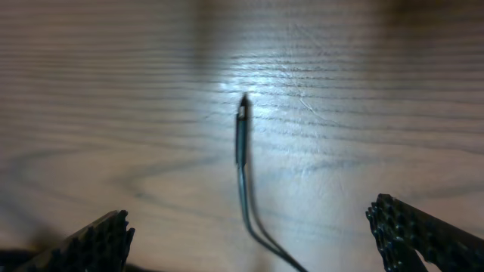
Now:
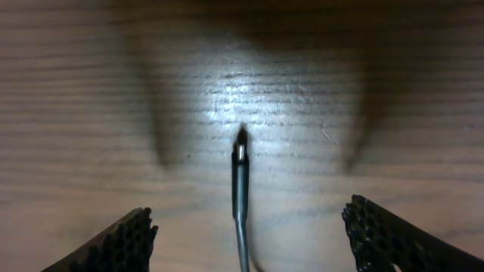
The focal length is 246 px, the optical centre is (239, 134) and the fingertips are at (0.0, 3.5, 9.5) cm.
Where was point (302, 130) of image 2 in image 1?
[286, 98]
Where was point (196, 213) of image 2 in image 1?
[202, 166]
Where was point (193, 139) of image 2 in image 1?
[208, 103]
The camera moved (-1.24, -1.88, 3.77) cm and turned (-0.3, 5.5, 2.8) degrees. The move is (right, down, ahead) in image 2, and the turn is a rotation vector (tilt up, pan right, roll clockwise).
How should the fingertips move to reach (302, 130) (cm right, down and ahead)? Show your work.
Match in image 1: (286, 98)
Lens distortion: small
With the camera's turn undone = (286, 98) rotated by (0.3, -5.5, -2.8) degrees = (260, 96)
Parallax in x = 260 − 302 = -42 px
Pixels from centre = 260 − 239 = 21 px
Depth = (focal length × move right − pixels from centre × move ahead) / parallax = (246 × (-1.24) − 21 × 3.77) / (-42) = (-305.04 − 79.17) / (-42) = -384.21 / (-42) = 9.1 cm
Right of the camera = (x − centre x) × depth / focal length = (302 − 239) × 9.1 / 246 = 2.3 cm
Down from the camera = (y − centre y) × depth / focal length = (130 − 134) × 9.1 / 246 = -0.1 cm
Offset = (right, down, depth) − fingertips = (2.3, -0.1, 9.1) − (0.0, 3.5, 9.5) = (2.3, -3.6, -0.4) cm
Is that point where the fingertips would close? no
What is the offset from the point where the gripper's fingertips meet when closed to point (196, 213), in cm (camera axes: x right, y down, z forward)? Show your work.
Match in image 1: (202, 166)
Lens distortion: small
With the camera's turn undone = (202, 166) rotated by (0.3, -5.5, -2.8) degrees = (179, 168)
Parallax in y = 168 − 213 = -45 px
Pixels from centre = 168 − 134 = 34 px
Depth = (focal length × move down − pixels from centre × move ahead) / parallax = (246 × (-1.88) − 34 × 3.77) / (-45) = (-462.48 − 128.18) / (-45) = -590.66 / (-45) = 13.1 cm
Right of the camera = (x − centre x) × depth / focal length = (196 − 239) × 13.1 / 246 = -2.3 cm
Down from the camera = (y − centre y) × depth / focal length = (213 − 134) × 13.1 / 246 = 4.2 cm
Offset = (right, down, depth) − fingertips = (-2.3, 4.2, 13.1) − (0.0, 3.5, 9.5) = (-2.3, 0.7, 3.6) cm
Is that point where the fingertips would close? no
